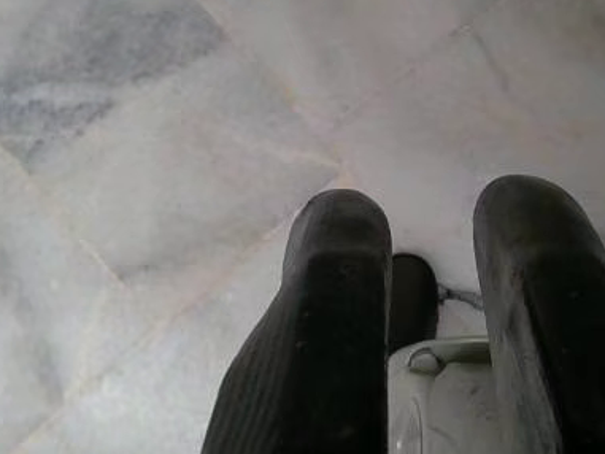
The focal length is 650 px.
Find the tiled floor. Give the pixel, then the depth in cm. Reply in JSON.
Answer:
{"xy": [113, 46], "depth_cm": 68.7}

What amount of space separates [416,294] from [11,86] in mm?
465

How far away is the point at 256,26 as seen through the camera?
665mm

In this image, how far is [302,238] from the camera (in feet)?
0.32

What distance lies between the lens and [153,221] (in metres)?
0.69

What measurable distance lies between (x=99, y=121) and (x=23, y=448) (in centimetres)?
34.1

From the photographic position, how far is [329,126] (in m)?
0.66

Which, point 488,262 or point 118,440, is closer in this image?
point 488,262

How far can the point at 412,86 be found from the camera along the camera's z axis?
0.65 metres

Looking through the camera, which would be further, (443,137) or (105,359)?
(105,359)

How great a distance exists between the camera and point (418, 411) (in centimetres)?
26.3

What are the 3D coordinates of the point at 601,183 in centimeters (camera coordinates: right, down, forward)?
(30.1, -4.3, 62.0)

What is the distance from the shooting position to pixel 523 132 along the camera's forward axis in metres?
0.63

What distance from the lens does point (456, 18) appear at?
2.091 feet

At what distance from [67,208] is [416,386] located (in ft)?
1.71

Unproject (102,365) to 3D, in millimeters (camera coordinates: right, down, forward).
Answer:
(-200, 140, 699)

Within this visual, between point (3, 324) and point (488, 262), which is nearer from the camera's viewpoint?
point (488, 262)

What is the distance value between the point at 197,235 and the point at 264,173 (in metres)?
0.09
